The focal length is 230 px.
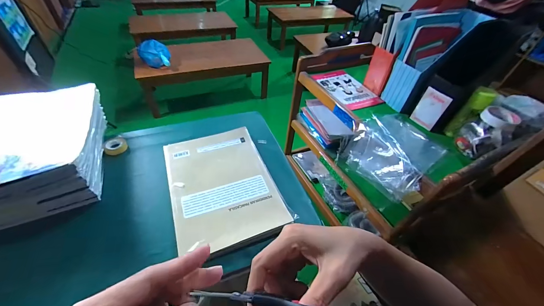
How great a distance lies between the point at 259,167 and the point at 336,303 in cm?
64.2

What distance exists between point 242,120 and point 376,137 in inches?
16.99

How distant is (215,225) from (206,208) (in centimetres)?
4.3

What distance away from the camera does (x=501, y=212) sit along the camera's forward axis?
1.860 feet

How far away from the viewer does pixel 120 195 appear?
46.8 centimetres

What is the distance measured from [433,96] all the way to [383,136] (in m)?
0.204

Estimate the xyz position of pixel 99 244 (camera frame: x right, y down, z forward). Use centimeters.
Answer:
(-30.1, 16.0, 39.8)

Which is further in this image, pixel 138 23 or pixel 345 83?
pixel 138 23

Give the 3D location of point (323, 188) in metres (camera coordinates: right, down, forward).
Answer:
(0.271, 0.189, 1.201)

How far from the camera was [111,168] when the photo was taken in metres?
0.512

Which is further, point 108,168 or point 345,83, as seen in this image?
point 345,83

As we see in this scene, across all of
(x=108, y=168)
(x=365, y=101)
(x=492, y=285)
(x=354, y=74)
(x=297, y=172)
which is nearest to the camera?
(x=108, y=168)

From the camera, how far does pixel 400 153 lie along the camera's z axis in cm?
68.6

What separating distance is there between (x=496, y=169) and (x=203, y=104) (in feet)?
6.528

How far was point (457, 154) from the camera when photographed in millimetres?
731

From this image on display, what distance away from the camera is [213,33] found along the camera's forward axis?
1995 millimetres

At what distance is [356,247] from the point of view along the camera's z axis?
21.8cm

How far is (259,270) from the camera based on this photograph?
0.696 feet

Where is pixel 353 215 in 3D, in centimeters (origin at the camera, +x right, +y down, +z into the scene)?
(39.9, 30.5, 111.6)

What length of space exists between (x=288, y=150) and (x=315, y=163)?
0.575 feet

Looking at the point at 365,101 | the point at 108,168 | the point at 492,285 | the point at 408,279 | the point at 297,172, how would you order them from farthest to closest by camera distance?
the point at 297,172
the point at 365,101
the point at 492,285
the point at 108,168
the point at 408,279

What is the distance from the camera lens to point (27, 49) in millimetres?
1754

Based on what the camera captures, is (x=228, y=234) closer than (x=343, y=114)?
Yes
